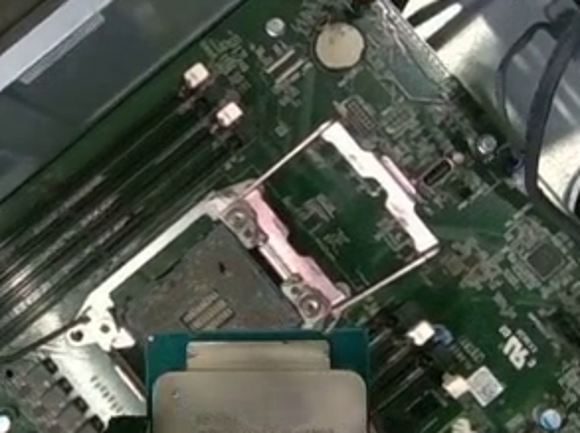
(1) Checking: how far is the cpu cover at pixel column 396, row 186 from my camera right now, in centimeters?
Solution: Approximately 28.5 cm.
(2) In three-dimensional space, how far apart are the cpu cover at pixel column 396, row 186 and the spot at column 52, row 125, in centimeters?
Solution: Approximately 12.7 cm.
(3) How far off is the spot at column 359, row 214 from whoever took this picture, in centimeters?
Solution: Approximately 33.1 cm.
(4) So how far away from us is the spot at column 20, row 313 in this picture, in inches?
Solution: Approximately 12.6 in.
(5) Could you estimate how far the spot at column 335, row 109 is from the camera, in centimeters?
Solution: Approximately 33.0 cm.
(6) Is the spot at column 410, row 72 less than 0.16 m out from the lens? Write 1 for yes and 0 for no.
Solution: 0
